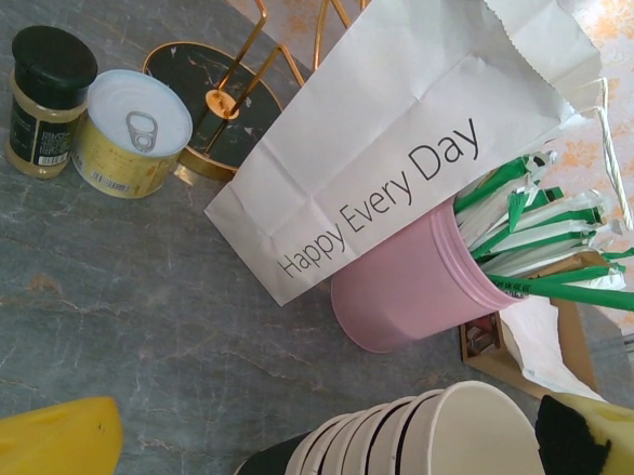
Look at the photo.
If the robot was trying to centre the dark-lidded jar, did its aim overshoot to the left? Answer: No.
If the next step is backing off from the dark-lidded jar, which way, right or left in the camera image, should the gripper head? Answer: Right.
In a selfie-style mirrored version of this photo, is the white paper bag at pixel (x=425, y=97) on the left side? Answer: Yes.
